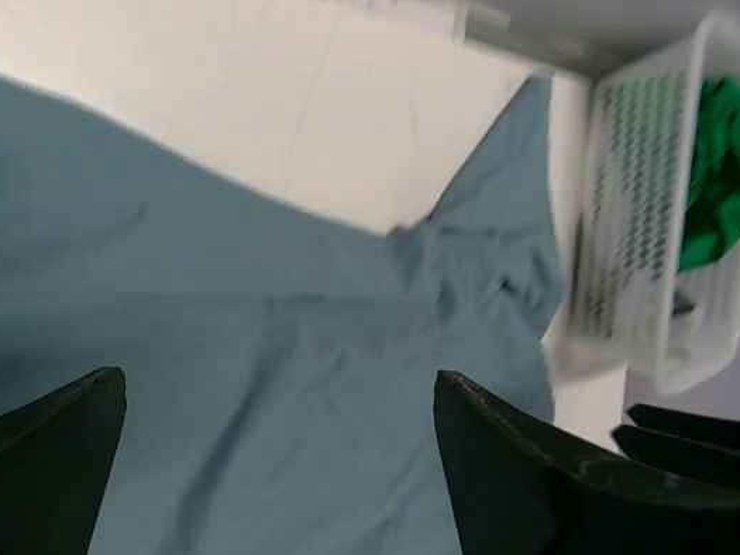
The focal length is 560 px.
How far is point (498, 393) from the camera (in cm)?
52.4
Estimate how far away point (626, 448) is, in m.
0.376
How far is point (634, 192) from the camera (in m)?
0.520
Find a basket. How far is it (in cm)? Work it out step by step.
Position in the image: (634, 245)
Edges: (651, 379), (690, 35)
Span in pixels = √((690 - 651)² + (379 - 35)²) = 346 px
True span ≈ 30.4 cm
Distance = focal length × true span / span in pixels = 560 × 30.4 / 346 = 49.2 cm
